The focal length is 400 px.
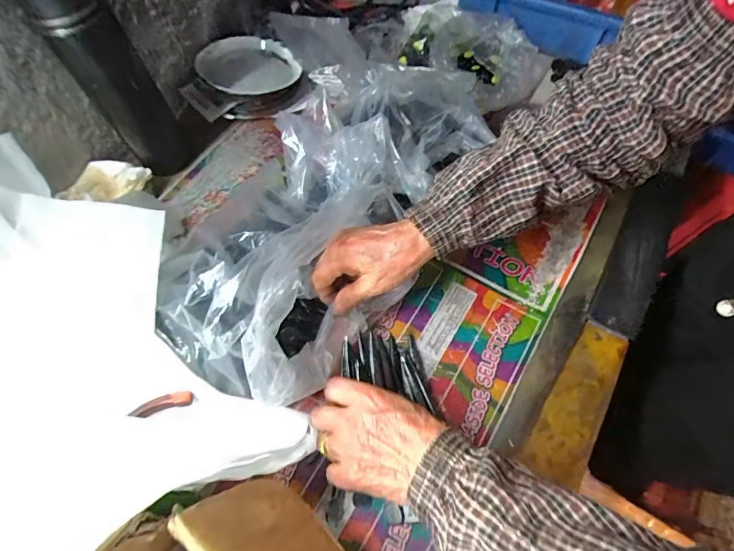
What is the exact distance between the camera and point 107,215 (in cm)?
36.2

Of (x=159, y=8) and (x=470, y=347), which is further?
(x=159, y=8)

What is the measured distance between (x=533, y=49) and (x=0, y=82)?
61.8 centimetres

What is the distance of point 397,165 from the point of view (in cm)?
45.8

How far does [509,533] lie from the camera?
0.221 meters

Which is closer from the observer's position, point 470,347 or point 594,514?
point 594,514

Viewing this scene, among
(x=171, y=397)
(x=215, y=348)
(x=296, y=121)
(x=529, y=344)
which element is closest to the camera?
(x=215, y=348)

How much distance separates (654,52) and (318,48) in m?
0.405

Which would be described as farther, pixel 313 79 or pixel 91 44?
pixel 313 79

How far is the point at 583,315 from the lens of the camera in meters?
0.419

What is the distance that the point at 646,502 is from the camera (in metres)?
0.600

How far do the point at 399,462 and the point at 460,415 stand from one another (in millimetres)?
116

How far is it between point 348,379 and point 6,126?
0.448m

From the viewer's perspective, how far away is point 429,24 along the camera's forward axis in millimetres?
587

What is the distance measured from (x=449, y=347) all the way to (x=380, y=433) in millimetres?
141

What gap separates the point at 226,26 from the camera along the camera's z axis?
0.578 m

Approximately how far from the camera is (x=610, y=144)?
321 millimetres

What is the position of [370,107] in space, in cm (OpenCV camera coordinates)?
(0.4, -19.1, 46.0)

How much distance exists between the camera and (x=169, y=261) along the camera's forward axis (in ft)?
1.357

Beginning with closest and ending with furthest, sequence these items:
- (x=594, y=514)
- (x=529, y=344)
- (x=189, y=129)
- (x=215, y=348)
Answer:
(x=594, y=514) → (x=215, y=348) → (x=529, y=344) → (x=189, y=129)

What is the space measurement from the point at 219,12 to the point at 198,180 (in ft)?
0.793

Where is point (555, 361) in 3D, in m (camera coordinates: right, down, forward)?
(0.186, 0.085, 0.398)

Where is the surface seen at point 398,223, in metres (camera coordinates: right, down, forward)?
(0.028, -0.047, 0.364)
